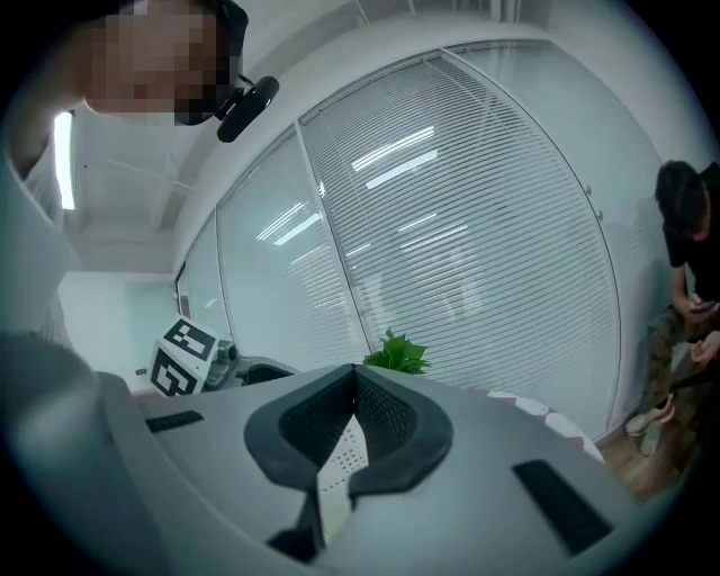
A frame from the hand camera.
**What's the distance from my viewpoint to the spot at (494, 357)?**
~49.9 centimeters

**At what distance from the camera does the spot at (489, 254) appear?**
~50.8 centimeters

**Need to know if the spot at (214, 178) is further from the camera than the spot at (467, 362).**
Yes

**Determine the distance from the spot at (214, 178) to the spot at (306, 168).**
~154.1 centimeters

**i need the depth for the spot at (493, 383)**
~49.3 centimeters

**does the spot at (306, 168) sit further than 40 centimeters away from the lens**
Yes

**Compute the norm of the vector from the spot at (279, 207) to the spot at (489, 254).**
~106.4 centimeters

**Give me the depth of the spot at (279, 207).**
~89.7 centimeters

